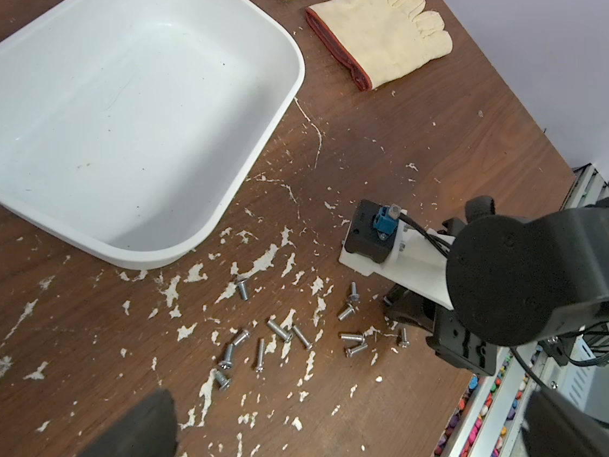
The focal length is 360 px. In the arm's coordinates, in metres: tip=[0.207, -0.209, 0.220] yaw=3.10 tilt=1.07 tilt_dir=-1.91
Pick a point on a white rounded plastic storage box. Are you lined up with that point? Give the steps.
White rounded plastic storage box: pixel (113, 117)
Going straight down, the gripper lands at: (208, 419)
Offset right in the picture ≈ -0.113 m
Offset up in the picture ≈ 0.202 m
Picture right, in the arm's axes = (cos(yaw), sin(yaw)) = (cos(3.10), sin(3.10)) = (-0.999, 0.042)
Picture up, in the arm's axes = (-sin(yaw), cos(yaw)) = (-0.042, -0.999)
Move = offset right × picture right + offset up × picture up = -0.113 × (-0.999, 0.042) + 0.202 × (-0.042, -0.999) = (0.104, -0.207) m
Target = tip + move = (0.207, -0.209) + (0.104, -0.207) = (0.311, -0.416) m
Length of the move = √(0.104² + (-0.207)²) = 0.232 m
Lined up (within 0.02 m)? 0.232 ≥ 0.02, so no
